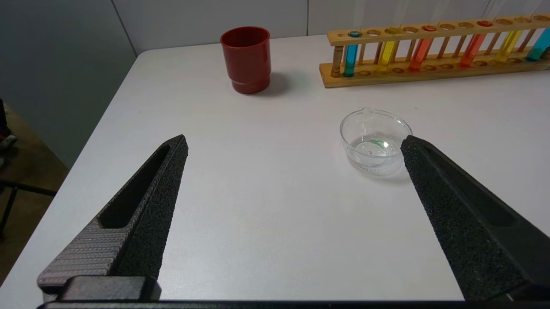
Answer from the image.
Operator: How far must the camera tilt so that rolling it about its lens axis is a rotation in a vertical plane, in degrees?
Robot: 48°
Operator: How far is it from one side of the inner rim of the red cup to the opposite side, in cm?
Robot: 7.5 cm
